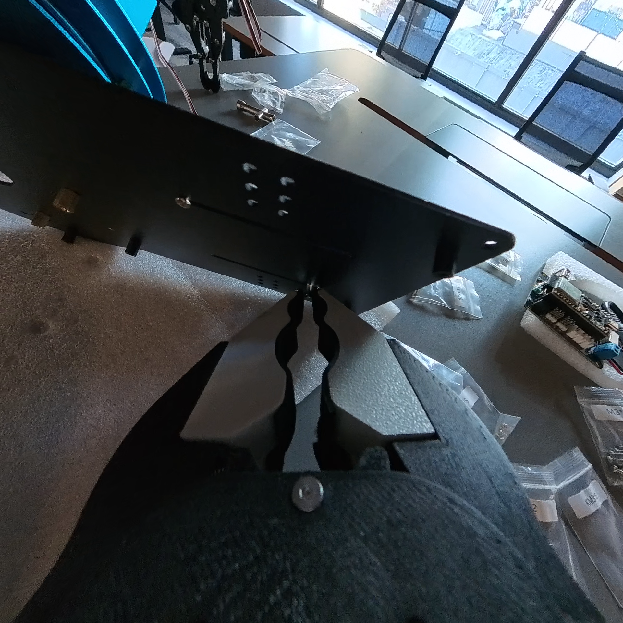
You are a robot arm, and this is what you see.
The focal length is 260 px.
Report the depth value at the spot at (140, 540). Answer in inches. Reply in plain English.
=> The spot at (140, 540) lies at roughly 1.7in from the camera.
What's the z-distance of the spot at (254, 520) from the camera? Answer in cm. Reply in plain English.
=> The range from the camera to the spot at (254, 520) is 4.7cm.
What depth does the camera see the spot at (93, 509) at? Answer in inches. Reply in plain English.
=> The spot at (93, 509) has a depth from the camera of 2.0in.
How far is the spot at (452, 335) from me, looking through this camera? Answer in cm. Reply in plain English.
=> From where the picture was taken, the spot at (452, 335) is about 20.2cm away.
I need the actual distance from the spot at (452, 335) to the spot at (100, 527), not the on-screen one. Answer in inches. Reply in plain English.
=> The spot at (100, 527) lies at a distance from the spot at (452, 335) of about 8.4in.
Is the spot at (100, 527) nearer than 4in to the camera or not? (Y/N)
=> Y.
